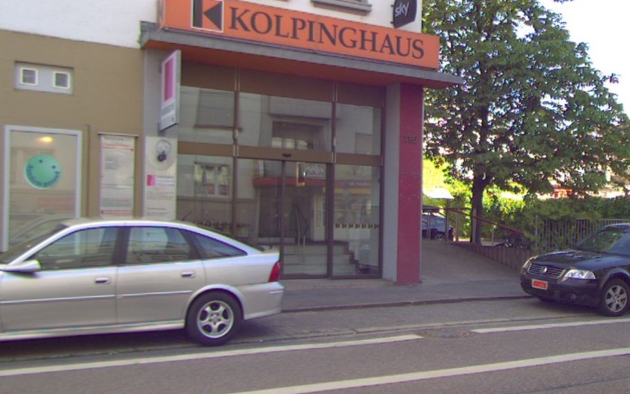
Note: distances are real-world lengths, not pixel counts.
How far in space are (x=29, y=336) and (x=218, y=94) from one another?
7.75m

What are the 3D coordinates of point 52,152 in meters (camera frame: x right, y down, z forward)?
(-3.98, -0.64, 11.19)

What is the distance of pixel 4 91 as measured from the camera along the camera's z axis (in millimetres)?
10916

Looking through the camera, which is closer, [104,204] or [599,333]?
[599,333]

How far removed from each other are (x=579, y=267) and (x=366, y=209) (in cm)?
523

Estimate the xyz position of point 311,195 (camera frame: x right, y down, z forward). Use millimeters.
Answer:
(-45, -20, 17502)

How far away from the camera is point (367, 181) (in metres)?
14.8

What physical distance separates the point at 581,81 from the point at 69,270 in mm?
13919

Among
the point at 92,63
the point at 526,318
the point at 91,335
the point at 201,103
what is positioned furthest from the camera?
the point at 201,103

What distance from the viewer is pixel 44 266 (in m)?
7.84

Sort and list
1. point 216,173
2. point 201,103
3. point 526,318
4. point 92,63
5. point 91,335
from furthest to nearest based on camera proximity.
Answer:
point 216,173 > point 201,103 > point 92,63 > point 526,318 > point 91,335

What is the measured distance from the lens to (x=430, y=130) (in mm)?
17599

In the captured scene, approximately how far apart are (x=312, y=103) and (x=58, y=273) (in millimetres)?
8563

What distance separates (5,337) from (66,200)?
4.15 m

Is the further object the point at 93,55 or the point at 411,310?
the point at 93,55

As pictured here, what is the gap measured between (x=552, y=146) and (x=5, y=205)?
12.2 m

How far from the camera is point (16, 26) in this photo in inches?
433

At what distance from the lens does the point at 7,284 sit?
7.39 metres

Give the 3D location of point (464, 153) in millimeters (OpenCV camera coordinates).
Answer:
(3880, -1083, 17335)

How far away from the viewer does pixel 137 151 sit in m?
11.6

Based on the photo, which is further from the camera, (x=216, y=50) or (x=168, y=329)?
(x=216, y=50)

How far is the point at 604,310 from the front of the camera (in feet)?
34.5

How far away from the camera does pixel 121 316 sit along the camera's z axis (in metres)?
7.81
